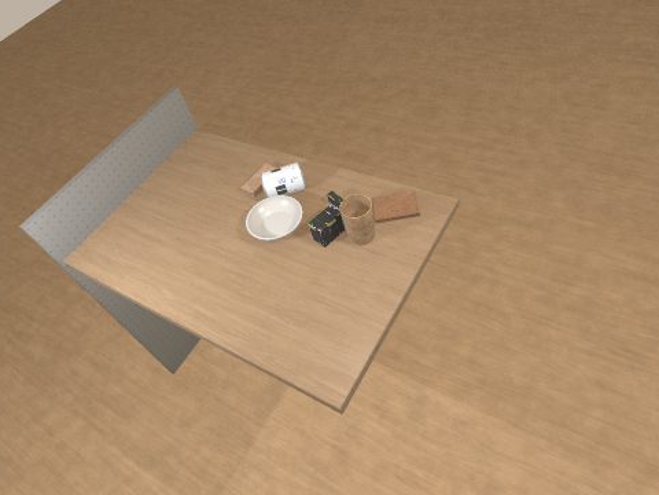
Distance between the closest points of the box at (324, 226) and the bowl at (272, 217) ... 39 mm
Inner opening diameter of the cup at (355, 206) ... 69 mm
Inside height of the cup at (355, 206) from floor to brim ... 99 mm
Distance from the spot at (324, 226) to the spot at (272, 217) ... 188 mm
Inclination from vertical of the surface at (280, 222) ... 90 degrees
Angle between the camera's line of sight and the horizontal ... 50 degrees
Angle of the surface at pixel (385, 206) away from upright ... 90 degrees
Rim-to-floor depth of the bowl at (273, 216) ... 28 mm
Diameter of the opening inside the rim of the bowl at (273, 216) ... 139 mm
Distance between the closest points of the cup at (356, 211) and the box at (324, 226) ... 10 mm
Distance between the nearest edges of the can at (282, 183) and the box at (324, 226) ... 130 mm
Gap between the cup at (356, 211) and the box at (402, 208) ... 16 mm
